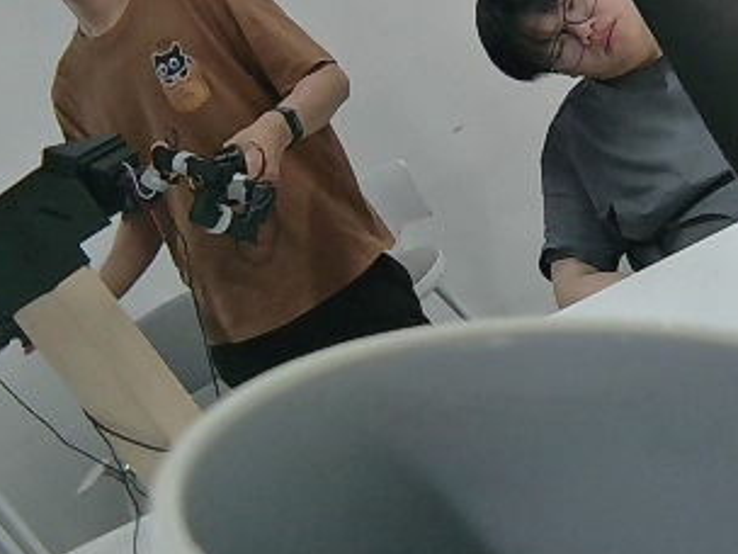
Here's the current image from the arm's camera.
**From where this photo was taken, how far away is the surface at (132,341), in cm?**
Roughly 171.7 centimetres.

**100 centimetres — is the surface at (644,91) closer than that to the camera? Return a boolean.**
False

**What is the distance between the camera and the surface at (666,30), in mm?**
Roughly 665 millimetres.

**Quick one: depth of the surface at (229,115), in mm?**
Roughly 2004 millimetres.

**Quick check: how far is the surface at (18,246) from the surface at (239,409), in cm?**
Roughly 155.9 centimetres.

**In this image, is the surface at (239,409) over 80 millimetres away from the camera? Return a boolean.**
True

